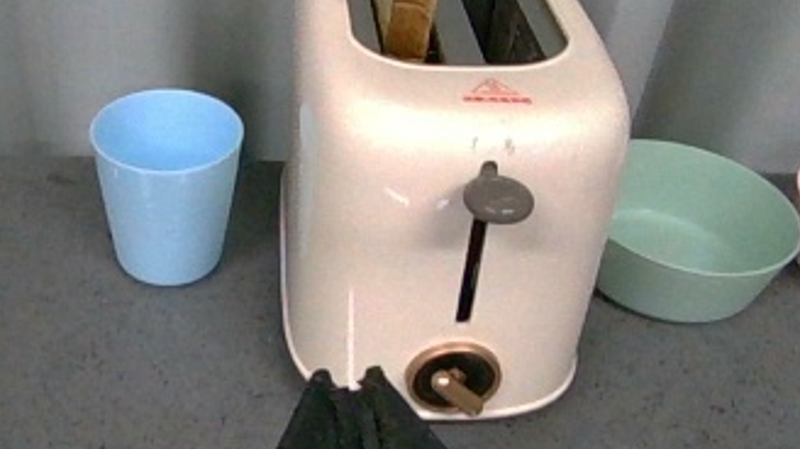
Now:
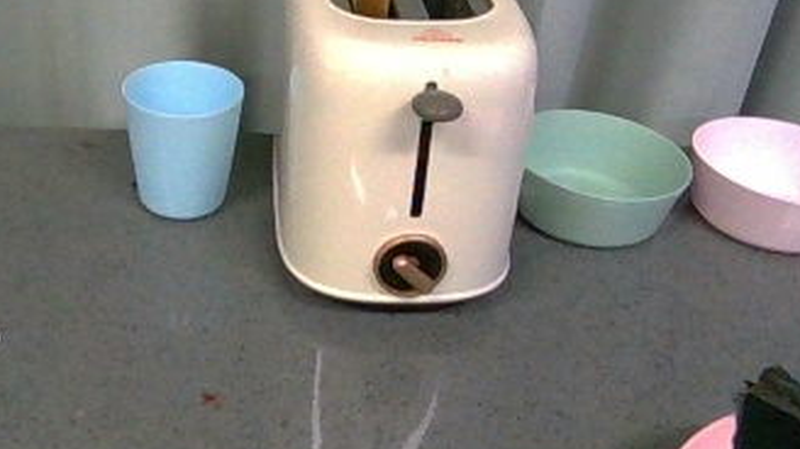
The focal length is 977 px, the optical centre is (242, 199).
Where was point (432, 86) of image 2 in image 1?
[491, 168]
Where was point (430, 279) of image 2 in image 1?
[477, 396]
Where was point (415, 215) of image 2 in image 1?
[462, 321]
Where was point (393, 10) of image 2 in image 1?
[434, 45]
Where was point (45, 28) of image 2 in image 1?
[5, 36]
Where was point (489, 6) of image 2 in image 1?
[561, 40]
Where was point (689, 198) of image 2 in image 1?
[786, 248]
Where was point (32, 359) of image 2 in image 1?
out of view
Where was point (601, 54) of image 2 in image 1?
[677, 64]
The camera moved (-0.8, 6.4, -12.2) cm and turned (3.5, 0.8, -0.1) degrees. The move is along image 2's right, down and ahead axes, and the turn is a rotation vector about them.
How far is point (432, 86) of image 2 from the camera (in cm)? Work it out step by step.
Match in image 1: (491, 168)
Lens distortion: small
Without the rotation = (491, 168) rotated by (-3.5, -0.8, 0.1) degrees = (477, 228)
Parallax in y = 228 − 86 = 142 px
Pixels from centre = 228 − 199 = 29 px
Depth = (focal length × move down − pixels from centre × move ahead) ÷ parallax = (977 × 6.4 − 29 × (-12.2)) ÷ 142 = (6252.8 − (-353.8)) ÷ 142 = 6606.6 ÷ 142 = 46.5 cm
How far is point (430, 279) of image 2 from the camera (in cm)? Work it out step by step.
Match in image 1: (477, 396)
Lens distortion: small
Without the rotation = (477, 396) rotated by (-3.5, -0.8, 0.1) degrees = (465, 459)
Parallax in y = 459 − 279 = 180 px
Pixels from centre = 459 − 199 = 260 px
Depth = (focal length × move down − pixels from centre × move ahead) ÷ parallax = (977 × 6.4 − 260 × (-12.2)) ÷ 180 = (6252.8 − (-3172)) ÷ 180 = 9424.8 ÷ 180 = 52.4 cm
